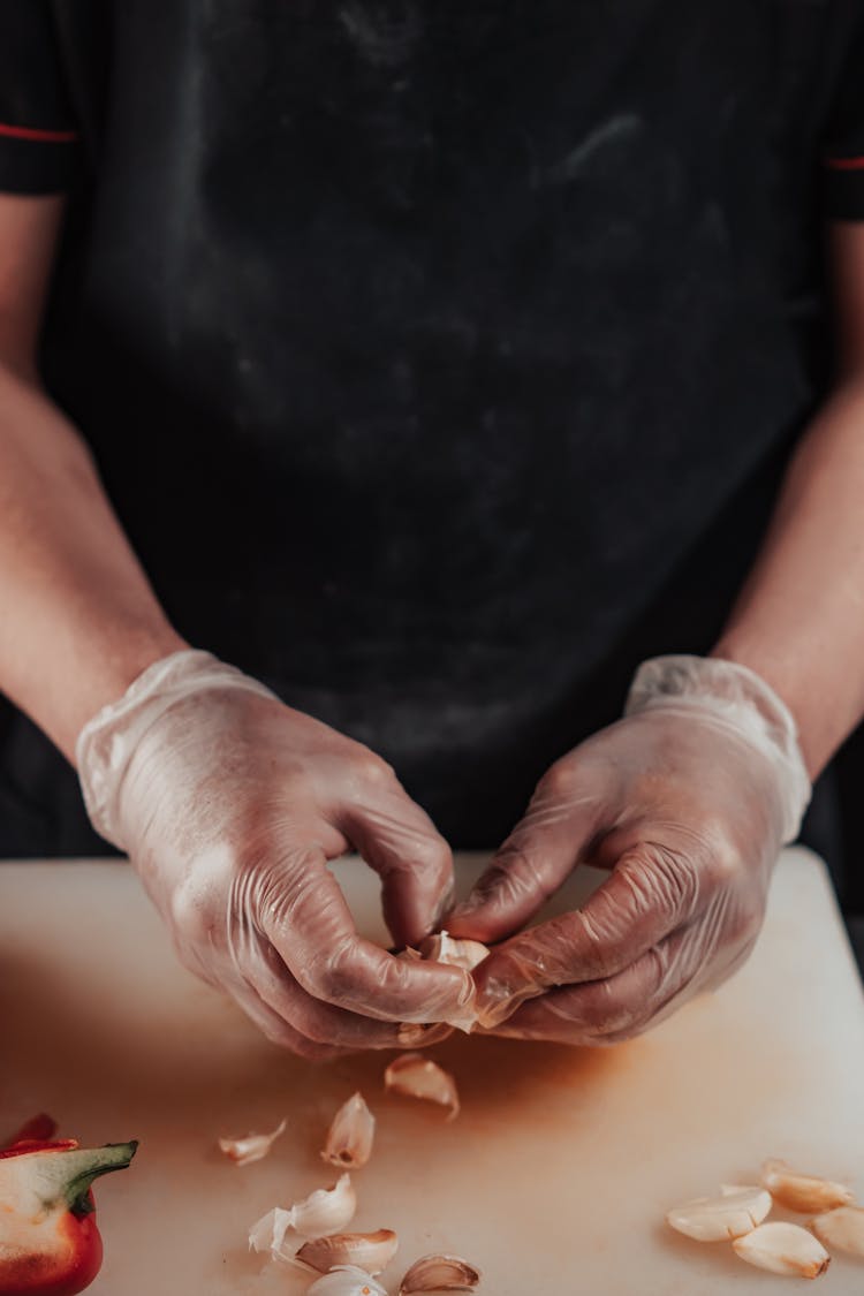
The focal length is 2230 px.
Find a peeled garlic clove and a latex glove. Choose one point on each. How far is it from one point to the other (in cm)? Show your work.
Peeled garlic clove: pixel (720, 1214), depth ≈ 68.8 cm
Latex glove: pixel (267, 853), depth ≈ 70.7 cm
Difference in the image plane ≈ 17.9 cm
Depth difference = 70.7 - 68.8 = 1.9 cm
Distance = √(difference in the image plane² + depth difference²) = √(17.9² + 1.9²) = 18.0 cm
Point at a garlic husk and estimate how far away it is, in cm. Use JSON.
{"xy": [305, 1219], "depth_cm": 69.2}
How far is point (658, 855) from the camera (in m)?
0.722
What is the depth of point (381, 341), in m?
0.850
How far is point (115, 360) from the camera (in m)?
0.885
